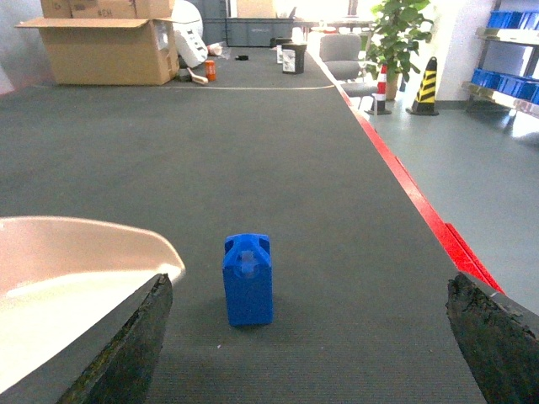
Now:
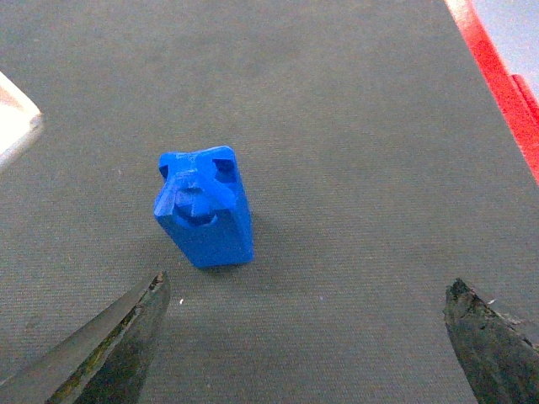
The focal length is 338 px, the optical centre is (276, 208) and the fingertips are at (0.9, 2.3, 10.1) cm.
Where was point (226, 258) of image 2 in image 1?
[255, 317]
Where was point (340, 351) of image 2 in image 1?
[336, 383]
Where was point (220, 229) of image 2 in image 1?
[259, 284]
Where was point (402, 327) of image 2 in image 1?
[381, 369]
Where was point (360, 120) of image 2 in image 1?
[346, 243]
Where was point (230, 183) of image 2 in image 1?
[268, 253]
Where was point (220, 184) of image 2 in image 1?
[263, 250]
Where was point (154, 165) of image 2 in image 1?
[201, 261]
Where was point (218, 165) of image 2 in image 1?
[260, 243]
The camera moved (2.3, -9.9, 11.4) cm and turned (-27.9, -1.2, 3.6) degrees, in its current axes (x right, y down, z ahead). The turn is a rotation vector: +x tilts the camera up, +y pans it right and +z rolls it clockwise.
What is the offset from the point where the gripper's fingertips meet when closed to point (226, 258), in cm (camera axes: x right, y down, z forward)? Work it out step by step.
In image 1: (255, 317)
Lens distortion: small
With the camera's turn undone = (255, 317) rotated by (27.9, 1.2, -3.6) degrees = (264, 149)
Disparity in y = 149 - 258 = -109 px
Pixels from centre = 149 - 208 = -59 px
Depth = (focal length * move down - pixels from centre * move ahead) / disparity = (338 * (-9.9) - (-59) * 11.4) / (-109) = (-3346.2 - (-672.6)) / (-109) = -2673.6 / (-109) = 24.5 cm
Right of the camera = (x - centre x) * depth / focal length = (226 - 276) * 24.5 / 338 = -3.6 cm
Down from the camera = (y - centre y) * depth / focal length = (258 - 208) * 24.5 / 338 = 3.6 cm
Offset = (right, down, depth) - fingertips = (-3.6, 3.6, 24.5) - (0.9, 2.3, 10.1) = (-4.5, 1.3, 14.4) cm
Between the fingers? no
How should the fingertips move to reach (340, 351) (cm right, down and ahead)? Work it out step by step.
In image 1: (336, 383)
Lens distortion: small
With the camera's turn undone = (336, 383) rotated by (27.9, 1.2, -3.6) degrees = (341, 202)
Disparity in y = 202 - 351 = -149 px
Pixels from centre = 202 - 208 = -6 px
Depth = (focal length * move down - pixels from centre * move ahead) / disparity = (338 * (-9.9) - (-6) * 11.4) / (-149) = (-3346.2 - (-68.4)) / (-149) = -3277.8 / (-149) = 22.0 cm
Right of the camera = (x - centre x) * depth / focal length = (340 - 276) * 22.0 / 338 = 4.2 cm
Down from the camera = (y - centre y) * depth / focal length = (351 - 208) * 22.0 / 338 = 9.3 cm
Offset = (right, down, depth) - fingertips = (4.2, 9.3, 22.0) - (0.9, 2.3, 10.1) = (3.3, 7.0, 11.9) cm
Between the fingers? no
